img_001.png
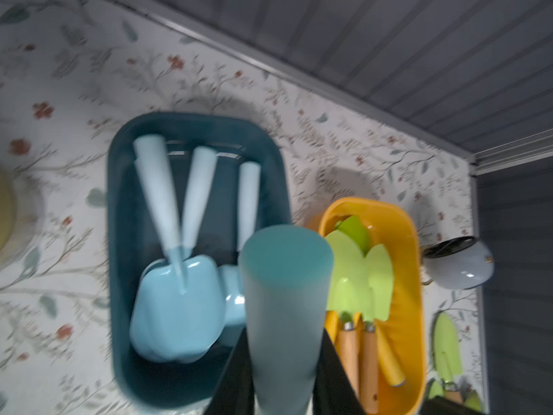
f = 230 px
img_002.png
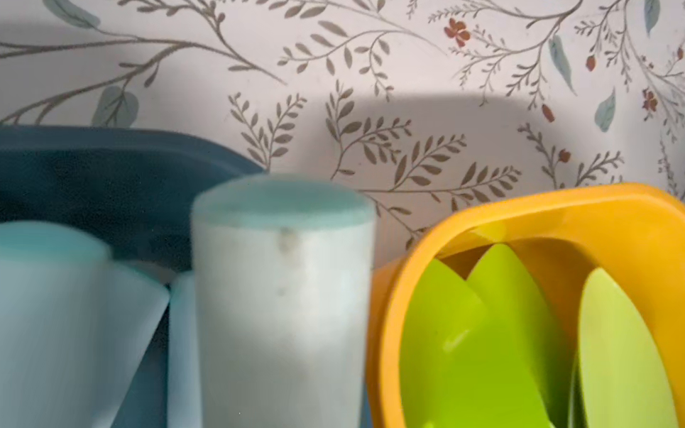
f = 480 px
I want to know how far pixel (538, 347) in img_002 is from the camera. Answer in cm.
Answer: 20.0 cm.
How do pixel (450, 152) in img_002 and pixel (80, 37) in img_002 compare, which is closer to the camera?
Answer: Pixel (80, 37) in img_002.
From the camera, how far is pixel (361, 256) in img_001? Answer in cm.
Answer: 31.5 cm.
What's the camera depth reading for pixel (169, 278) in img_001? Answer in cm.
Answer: 23.3 cm.
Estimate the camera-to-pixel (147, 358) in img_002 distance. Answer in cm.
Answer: 15.3 cm.
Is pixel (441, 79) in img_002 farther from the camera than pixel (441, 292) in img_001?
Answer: No.
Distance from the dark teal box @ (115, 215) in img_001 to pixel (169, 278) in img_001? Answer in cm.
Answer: 7.7 cm.
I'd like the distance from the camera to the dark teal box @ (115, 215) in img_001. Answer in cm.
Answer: 19.1 cm.
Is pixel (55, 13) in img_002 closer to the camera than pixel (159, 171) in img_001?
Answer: Yes.
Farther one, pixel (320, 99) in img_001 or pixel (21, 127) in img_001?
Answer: Pixel (320, 99) in img_001.
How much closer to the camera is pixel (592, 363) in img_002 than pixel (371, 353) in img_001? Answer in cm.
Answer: 9.7 cm.
